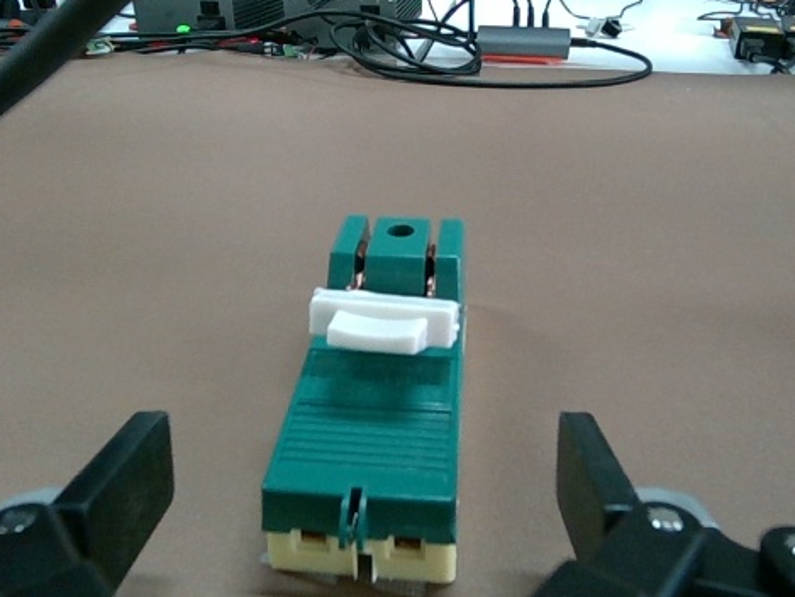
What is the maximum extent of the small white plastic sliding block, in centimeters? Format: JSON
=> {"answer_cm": 3.8}
